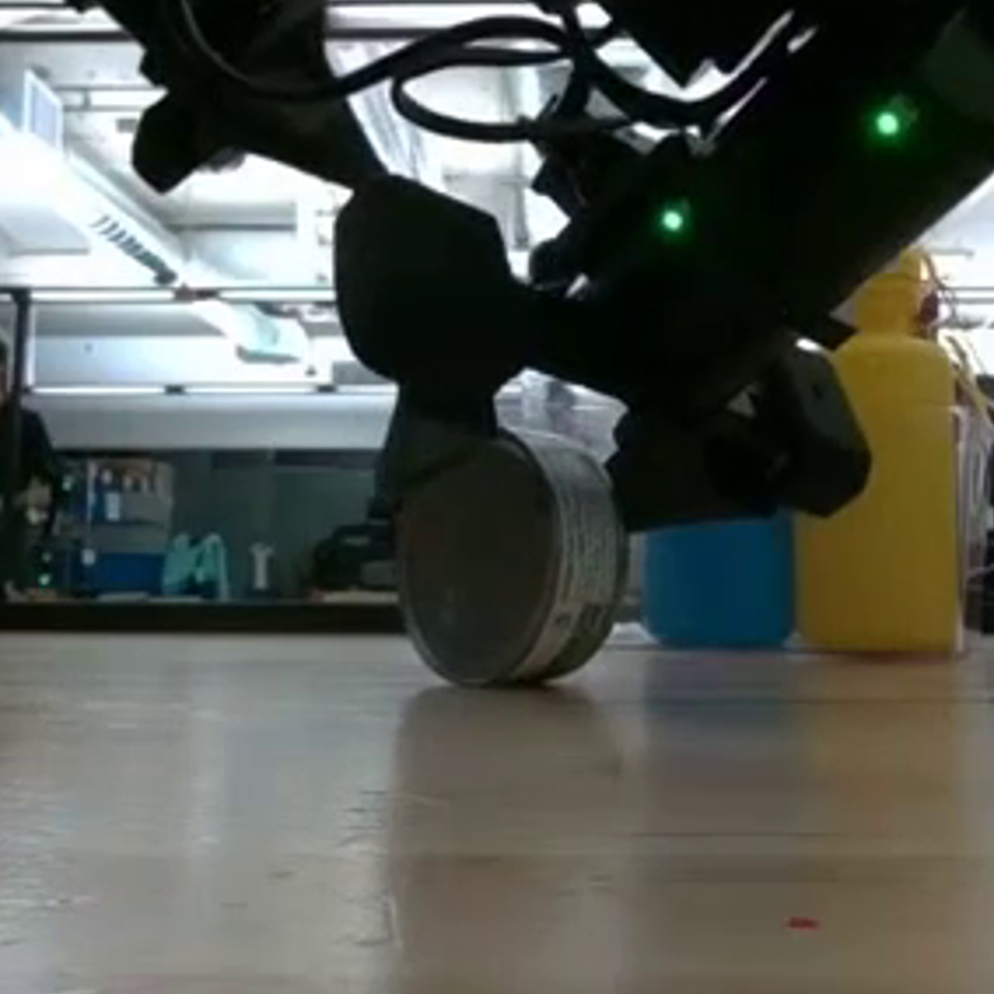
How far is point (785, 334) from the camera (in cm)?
30.6
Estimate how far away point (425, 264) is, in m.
0.283
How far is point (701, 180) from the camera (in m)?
0.293
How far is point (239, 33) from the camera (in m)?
0.451
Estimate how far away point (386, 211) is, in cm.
29.2
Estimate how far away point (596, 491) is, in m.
0.406
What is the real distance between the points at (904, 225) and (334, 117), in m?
0.282
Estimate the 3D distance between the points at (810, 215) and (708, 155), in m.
0.034
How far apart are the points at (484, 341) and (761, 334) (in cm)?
7.4
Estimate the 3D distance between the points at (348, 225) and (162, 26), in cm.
21.0
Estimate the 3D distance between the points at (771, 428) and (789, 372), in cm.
2.2
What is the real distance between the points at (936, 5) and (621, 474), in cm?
17.7
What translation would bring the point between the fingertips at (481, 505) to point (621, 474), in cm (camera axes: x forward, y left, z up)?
0.4, -4.9, 1.1
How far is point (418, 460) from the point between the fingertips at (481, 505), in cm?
6.2
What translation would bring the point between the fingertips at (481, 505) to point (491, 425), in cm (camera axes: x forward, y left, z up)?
-8.2, -0.8, 2.6
